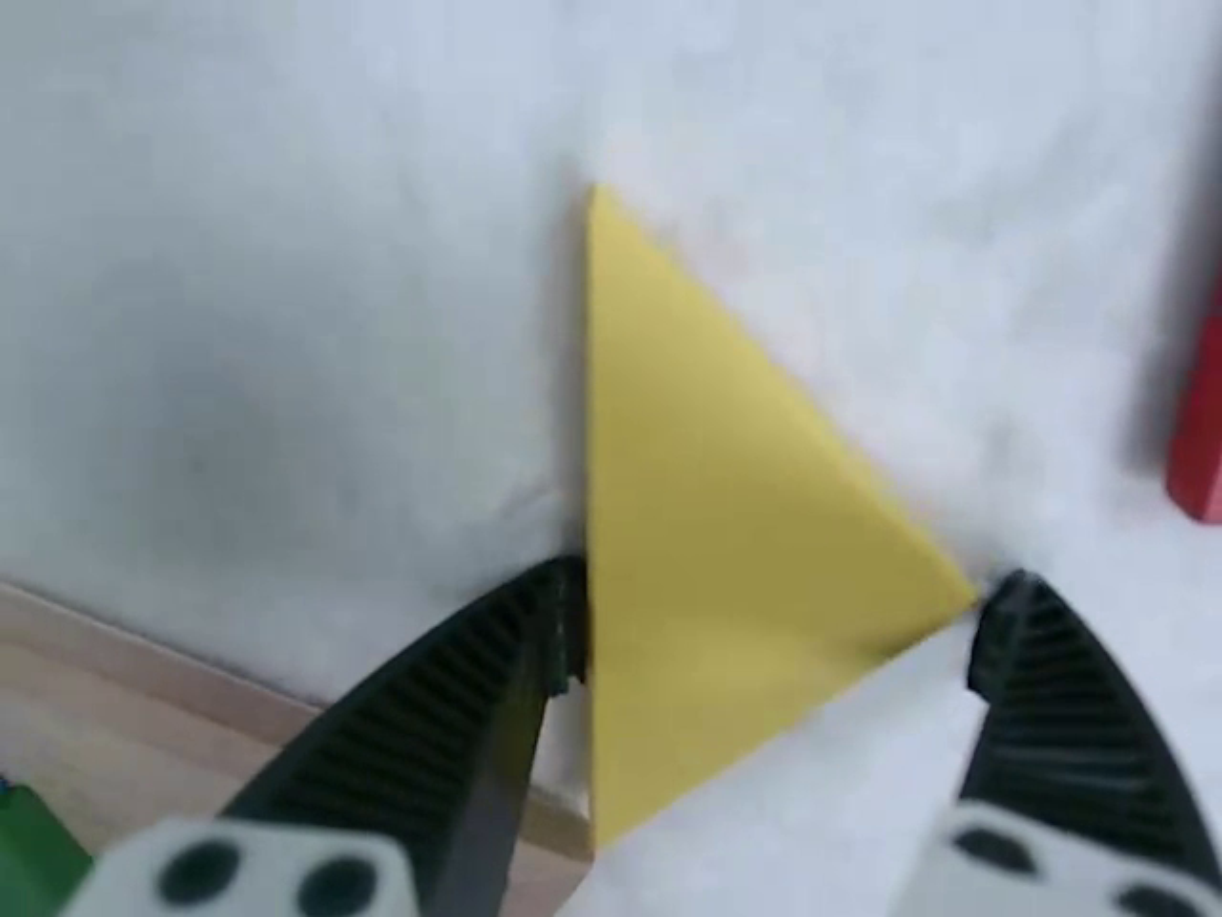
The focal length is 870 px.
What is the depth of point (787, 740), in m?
0.13
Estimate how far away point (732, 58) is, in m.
0.09
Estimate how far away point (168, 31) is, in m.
0.09
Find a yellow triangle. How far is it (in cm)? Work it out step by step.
Location: (757, 574)
Edges: (590, 517), (901, 513)
Size in the image = sqrt((901 - 590)^2 + (517 - 513)^2) = 311 px
Physical size: about 3.9 cm
Depth = focal length * physical size / size in the image = 870 * 3.9 / 311 = 10.9 cm
